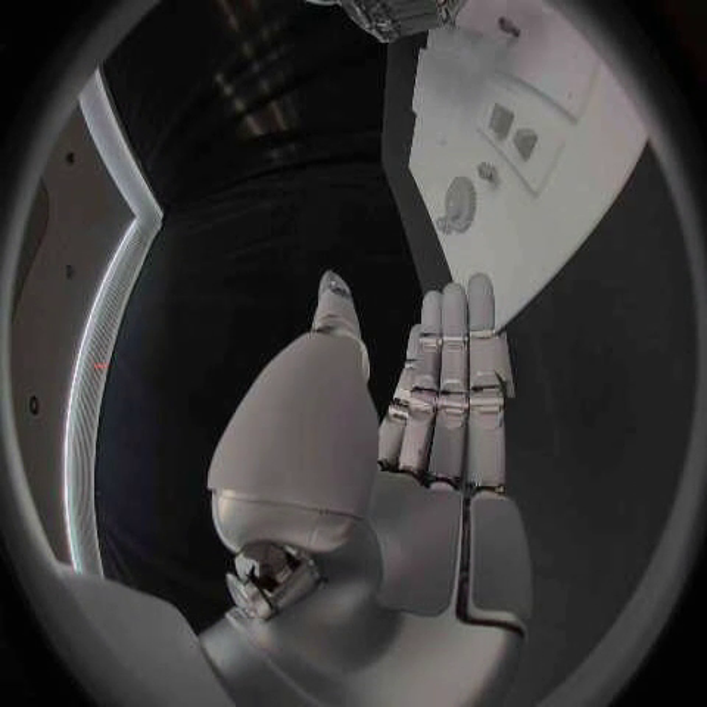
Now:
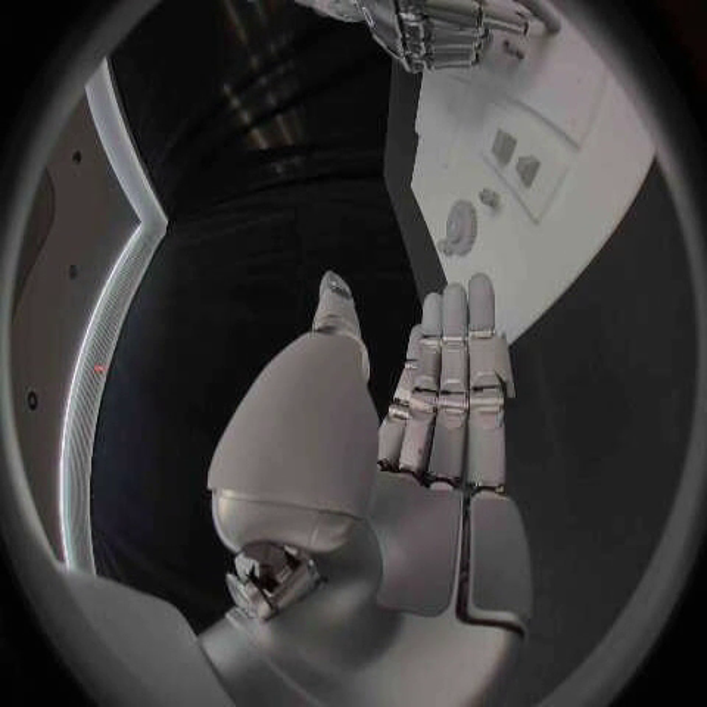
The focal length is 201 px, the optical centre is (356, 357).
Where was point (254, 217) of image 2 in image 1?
[250, 204]
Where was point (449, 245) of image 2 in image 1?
[449, 222]
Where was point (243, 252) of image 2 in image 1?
[241, 240]
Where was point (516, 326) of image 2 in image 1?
[514, 303]
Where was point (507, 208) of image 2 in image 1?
[506, 182]
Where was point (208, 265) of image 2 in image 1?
[205, 255]
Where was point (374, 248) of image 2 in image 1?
[373, 231]
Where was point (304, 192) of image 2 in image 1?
[300, 177]
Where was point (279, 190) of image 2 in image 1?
[275, 176]
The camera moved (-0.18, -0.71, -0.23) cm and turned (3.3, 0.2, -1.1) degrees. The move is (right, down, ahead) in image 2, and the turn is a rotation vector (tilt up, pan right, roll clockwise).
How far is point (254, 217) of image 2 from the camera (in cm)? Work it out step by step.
Same point in image 1: (250, 204)
Lens distortion: too large to triangulate
Depth ≈ 115.4 cm
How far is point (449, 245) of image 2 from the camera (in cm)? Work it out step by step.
Same point in image 1: (449, 222)
Lens distortion: too large to triangulate
Depth ≈ 24.8 cm
